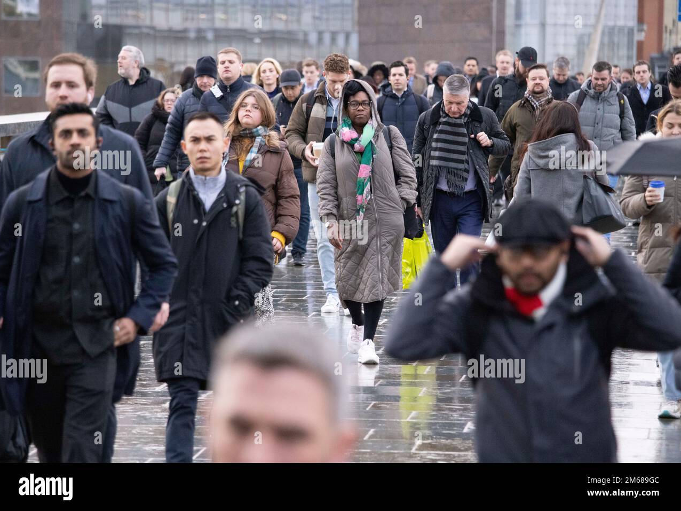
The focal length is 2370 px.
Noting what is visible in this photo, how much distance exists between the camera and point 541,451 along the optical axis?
748 centimetres

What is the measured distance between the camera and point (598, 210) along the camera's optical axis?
1725 centimetres

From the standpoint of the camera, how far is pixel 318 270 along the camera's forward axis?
28.2 meters

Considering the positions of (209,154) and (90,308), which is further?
(209,154)

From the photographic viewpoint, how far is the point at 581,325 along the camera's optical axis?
7.64 metres

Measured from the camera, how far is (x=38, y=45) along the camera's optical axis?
69.9 metres

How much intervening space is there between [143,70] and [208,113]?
46.0 feet

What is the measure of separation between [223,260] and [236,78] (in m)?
9.16

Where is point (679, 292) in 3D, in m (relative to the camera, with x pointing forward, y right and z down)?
(9.78, 1.40, 0.15)

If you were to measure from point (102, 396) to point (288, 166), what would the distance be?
6289mm

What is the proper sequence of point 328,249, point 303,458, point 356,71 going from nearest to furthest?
point 303,458 < point 328,249 < point 356,71

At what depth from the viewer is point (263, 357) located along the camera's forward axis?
4141 millimetres

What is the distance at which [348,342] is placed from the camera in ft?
64.5

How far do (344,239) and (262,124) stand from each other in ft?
7.33

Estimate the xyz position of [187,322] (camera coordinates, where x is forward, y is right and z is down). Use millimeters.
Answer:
(12054, -779, 339)

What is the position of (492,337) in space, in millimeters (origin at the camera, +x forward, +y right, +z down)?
(7649, 489, 265)

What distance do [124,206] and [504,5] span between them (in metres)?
64.8

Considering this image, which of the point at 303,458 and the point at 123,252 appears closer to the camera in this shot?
the point at 303,458

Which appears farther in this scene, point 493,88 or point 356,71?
point 356,71

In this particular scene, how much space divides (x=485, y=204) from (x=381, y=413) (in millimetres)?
5252

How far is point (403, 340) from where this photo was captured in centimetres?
790

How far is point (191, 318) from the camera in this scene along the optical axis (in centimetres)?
1204

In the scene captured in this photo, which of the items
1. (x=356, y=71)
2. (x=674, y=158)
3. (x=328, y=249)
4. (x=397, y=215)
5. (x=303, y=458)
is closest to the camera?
(x=303, y=458)
